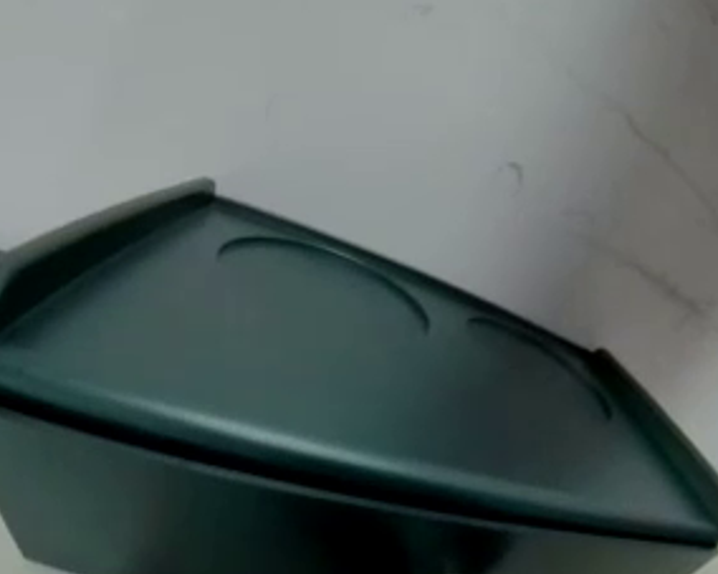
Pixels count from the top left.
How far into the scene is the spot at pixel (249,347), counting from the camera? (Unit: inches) 4.3 inches
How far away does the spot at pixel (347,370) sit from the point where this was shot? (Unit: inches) 4.4 inches
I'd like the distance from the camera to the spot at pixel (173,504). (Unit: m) 0.066 metres
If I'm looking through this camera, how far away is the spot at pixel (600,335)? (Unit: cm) 21.1 centimetres
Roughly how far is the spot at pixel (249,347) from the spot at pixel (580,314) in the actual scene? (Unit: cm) 18.9 centimetres
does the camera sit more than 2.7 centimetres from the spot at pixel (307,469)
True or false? true
